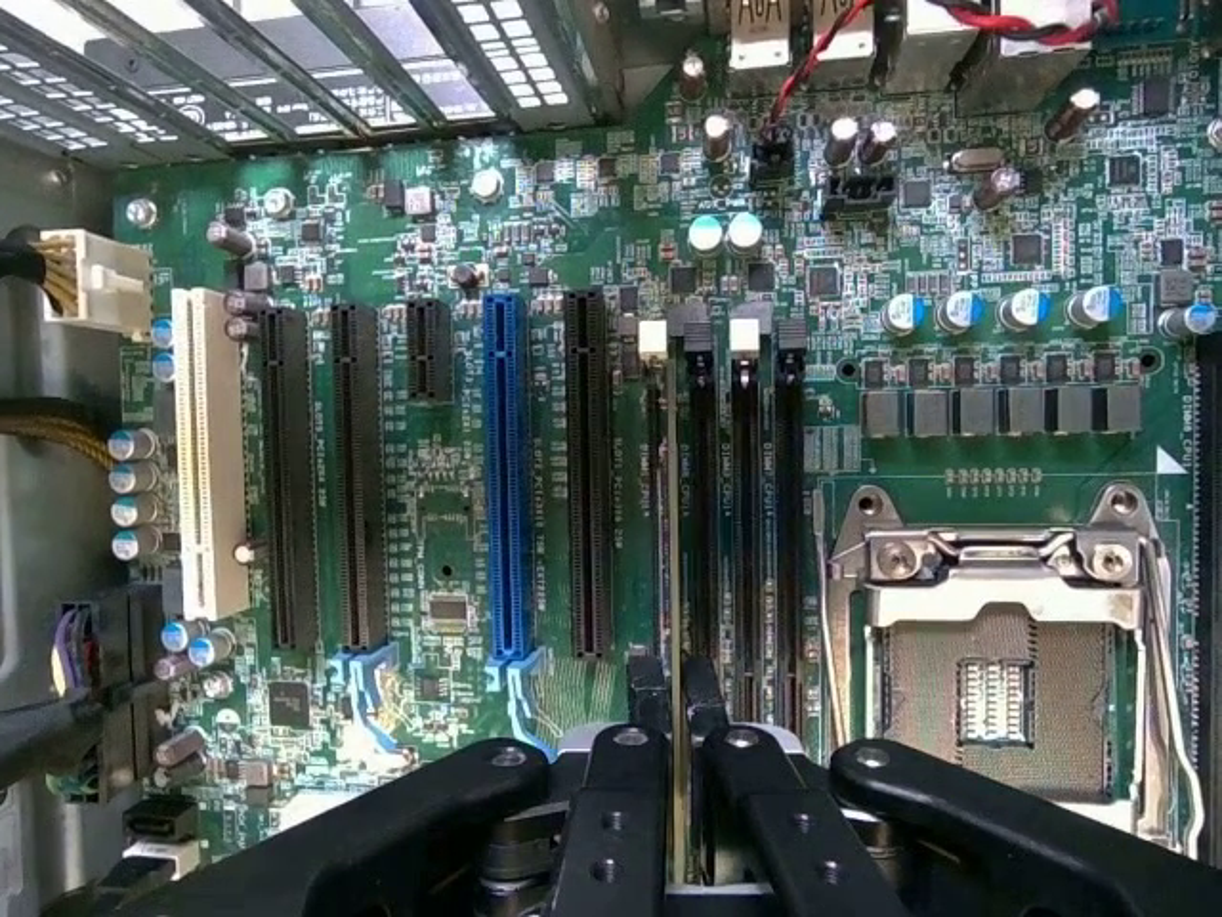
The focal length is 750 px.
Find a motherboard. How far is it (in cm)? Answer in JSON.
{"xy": [524, 415], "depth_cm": 18.9}
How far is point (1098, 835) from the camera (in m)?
0.083
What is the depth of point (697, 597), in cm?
18.4
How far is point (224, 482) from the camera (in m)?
0.196
